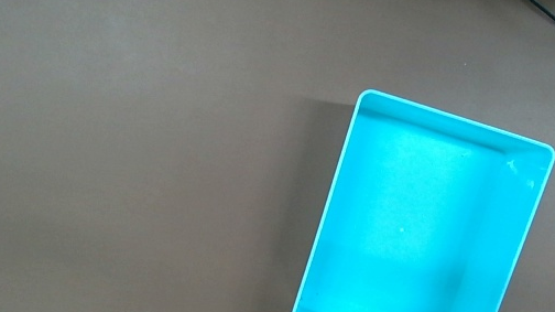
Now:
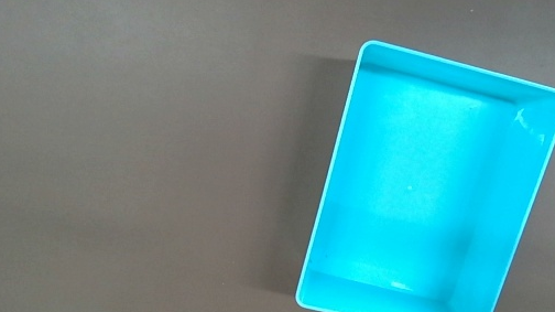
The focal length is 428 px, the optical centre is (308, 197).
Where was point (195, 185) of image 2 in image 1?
[191, 218]
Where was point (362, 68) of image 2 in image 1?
[360, 114]
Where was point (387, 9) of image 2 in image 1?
[385, 59]
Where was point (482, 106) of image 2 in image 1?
[474, 154]
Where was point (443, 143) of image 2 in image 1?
[435, 188]
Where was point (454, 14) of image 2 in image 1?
[448, 67]
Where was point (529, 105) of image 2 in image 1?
[517, 156]
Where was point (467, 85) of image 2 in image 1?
[460, 134]
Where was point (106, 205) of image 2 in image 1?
[101, 234]
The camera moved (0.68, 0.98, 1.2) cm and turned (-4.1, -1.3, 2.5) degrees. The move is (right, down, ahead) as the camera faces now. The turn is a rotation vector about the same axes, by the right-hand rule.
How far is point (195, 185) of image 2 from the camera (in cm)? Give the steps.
Match in image 1: (191, 218)
Lens distortion: small
Corrected for the turn = (191, 218) rotated by (4.1, 1.3, -2.5) degrees = (202, 192)
Parallax in x = 202 - 195 = 7 px, too small to triangulate
Depth ~ 59.4 cm
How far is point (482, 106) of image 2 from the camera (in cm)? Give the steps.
Match in image 1: (474, 154)
Lens distortion: small
Corrected for the turn = (474, 154) rotated by (4.1, 1.3, -2.5) degrees = (484, 115)
Parallax in y = 115 - 106 = 9 px, too small to triangulate
Depth ~ 56.7 cm
